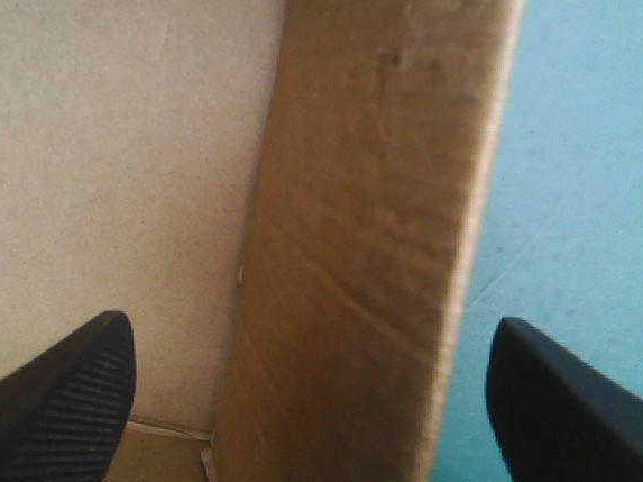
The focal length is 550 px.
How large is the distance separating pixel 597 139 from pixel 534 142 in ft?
0.07

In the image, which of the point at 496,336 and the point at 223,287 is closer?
the point at 496,336

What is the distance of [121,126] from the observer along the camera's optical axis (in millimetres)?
172

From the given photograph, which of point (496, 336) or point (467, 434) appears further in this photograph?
point (467, 434)

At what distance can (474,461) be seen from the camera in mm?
198

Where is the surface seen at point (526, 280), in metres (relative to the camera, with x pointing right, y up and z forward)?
(0.068, -0.013, 0.187)

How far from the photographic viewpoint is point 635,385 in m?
0.19

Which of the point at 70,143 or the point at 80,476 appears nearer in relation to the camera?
the point at 80,476

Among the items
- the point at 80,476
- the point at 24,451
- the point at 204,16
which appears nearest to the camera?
the point at 24,451

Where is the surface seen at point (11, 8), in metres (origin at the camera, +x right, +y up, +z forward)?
(-0.095, 0.071, 0.165)

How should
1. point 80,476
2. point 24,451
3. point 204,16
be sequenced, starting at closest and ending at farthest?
point 24,451
point 80,476
point 204,16

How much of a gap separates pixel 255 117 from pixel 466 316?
0.10 metres

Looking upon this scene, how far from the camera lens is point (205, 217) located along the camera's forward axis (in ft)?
0.58

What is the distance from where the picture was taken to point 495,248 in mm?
185

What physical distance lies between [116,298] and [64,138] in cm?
5.4

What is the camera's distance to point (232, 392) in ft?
0.57

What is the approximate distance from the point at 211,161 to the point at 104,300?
0.06 metres

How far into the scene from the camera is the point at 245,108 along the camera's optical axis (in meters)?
0.17

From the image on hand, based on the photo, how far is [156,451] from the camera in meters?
0.18

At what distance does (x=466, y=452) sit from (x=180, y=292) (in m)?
0.11

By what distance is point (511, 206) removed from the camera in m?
0.18

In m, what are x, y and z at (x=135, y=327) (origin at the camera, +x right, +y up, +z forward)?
(-0.062, -0.029, 0.185)

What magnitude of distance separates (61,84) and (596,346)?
0.19 metres
